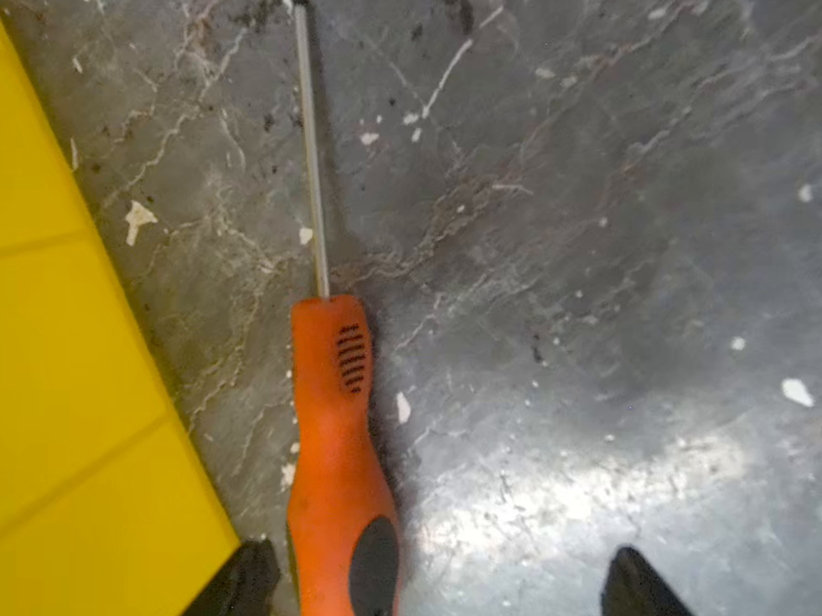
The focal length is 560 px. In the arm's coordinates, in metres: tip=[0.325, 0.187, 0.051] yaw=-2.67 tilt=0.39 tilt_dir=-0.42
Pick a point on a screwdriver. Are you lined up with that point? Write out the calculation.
Screwdriver: pixel (341, 502)
Where the gripper would land: (483, 443)
Offset right in the picture: about -0.027 m
Offset up in the picture: about -0.007 m
Picture right, in the arm's axes = (cos(yaw), sin(yaw)) = (cos(-2.67), sin(-2.67)) = (-0.891, -0.454)
Picture up, in the arm's axes = (-sin(yaw), cos(yaw)) = (0.454, -0.891)
Move = offset right * picture right + offset up * picture up = -0.027 * (-0.891, -0.454) + (-0.007) * (0.454, -0.891) = (0.021, 0.018) m
New position = tip + move = (0.325, 0.187) + (0.021, 0.018) = (0.346, 0.205) m
Length of the move = sqrt(0.021^2 + 0.018^2) = 0.028 m
Lined up (within 0.02 m)? 0.028 >= 0.02, so no
